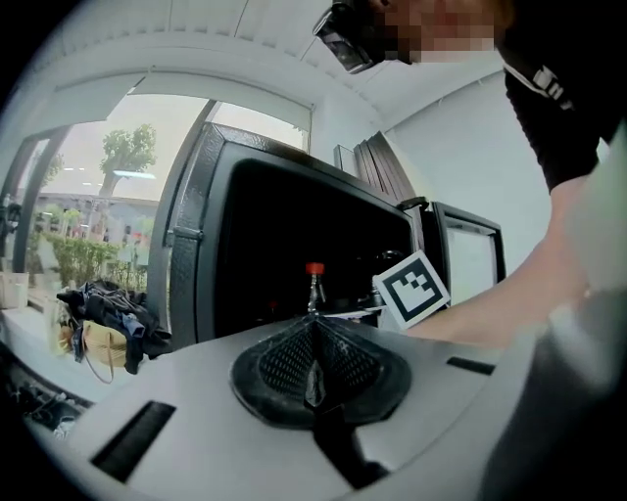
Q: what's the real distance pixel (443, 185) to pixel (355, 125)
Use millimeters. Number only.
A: 1062
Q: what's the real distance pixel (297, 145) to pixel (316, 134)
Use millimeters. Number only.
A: 203
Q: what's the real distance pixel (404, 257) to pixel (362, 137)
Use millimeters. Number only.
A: 1520
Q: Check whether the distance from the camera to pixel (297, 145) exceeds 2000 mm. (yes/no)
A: No.
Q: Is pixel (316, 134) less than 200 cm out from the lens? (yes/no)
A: Yes.
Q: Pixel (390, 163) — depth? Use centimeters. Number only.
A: 69.6
